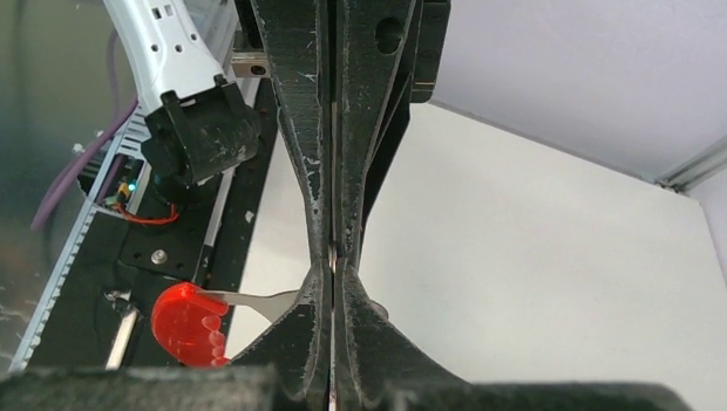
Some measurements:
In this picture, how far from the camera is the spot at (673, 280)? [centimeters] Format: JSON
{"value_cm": 74.0}
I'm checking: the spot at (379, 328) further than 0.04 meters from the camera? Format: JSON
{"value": true}
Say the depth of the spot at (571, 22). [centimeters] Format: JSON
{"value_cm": 67.6}
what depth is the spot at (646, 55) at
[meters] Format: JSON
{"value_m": 0.707}
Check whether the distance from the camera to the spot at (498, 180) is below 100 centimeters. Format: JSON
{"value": true}
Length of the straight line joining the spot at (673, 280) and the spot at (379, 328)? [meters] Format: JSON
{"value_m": 0.786}
